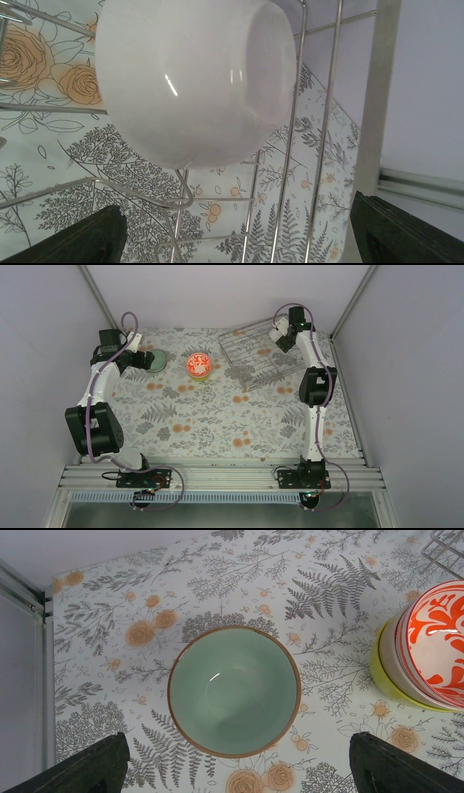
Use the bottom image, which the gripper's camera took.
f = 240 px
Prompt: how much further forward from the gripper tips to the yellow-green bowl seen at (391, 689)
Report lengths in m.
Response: about 0.136 meters

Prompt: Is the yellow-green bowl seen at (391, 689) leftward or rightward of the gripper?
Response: right

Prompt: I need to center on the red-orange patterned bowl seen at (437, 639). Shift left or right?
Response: right

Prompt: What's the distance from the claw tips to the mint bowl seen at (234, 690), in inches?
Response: about 6.2 inches

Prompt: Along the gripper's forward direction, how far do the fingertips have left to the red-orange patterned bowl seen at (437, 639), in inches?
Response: about 6.5 inches

